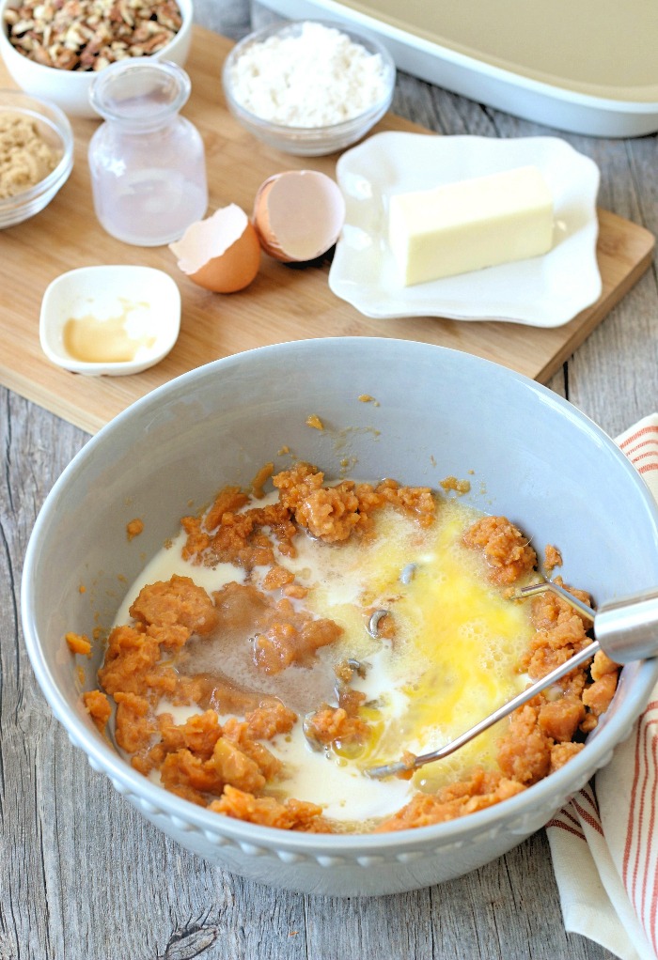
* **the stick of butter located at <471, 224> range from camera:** 91.9 cm
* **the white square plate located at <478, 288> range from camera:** 93.1 cm
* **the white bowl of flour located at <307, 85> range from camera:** 99.9 cm
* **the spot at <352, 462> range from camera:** 84.0 cm
